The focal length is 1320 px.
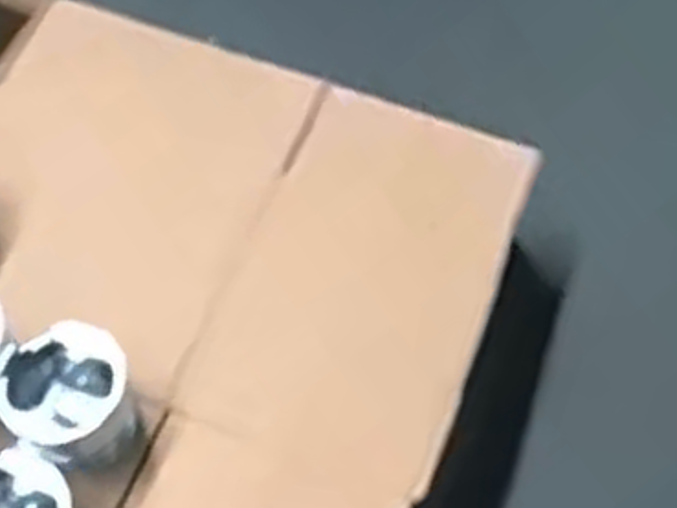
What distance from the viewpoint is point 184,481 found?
1.244 metres

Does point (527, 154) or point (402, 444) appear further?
point (527, 154)

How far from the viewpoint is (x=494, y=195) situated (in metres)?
1.360

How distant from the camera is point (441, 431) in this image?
48.90 inches

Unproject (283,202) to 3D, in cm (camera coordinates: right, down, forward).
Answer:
(-5.7, -5.4, 138.6)

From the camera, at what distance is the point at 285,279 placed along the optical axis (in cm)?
134.1

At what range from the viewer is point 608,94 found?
224.9 cm

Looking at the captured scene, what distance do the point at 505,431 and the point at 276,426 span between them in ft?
0.884

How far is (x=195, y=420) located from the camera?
50.13 inches

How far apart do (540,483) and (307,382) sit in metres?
1.075

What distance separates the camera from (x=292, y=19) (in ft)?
6.905

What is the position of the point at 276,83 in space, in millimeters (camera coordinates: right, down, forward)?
(-69, -190, 1466)

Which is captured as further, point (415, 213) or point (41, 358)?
point (415, 213)

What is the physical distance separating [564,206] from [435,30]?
38.3 centimetres

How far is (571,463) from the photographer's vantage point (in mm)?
2261

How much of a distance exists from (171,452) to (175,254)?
0.218 m

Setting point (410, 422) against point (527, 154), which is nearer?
point (410, 422)

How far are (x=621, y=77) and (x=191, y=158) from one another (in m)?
1.059

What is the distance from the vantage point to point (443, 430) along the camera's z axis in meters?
1.241

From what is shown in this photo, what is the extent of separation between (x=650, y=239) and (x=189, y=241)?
44.60 inches

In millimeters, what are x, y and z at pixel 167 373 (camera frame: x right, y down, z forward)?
(-165, 115, 1298)
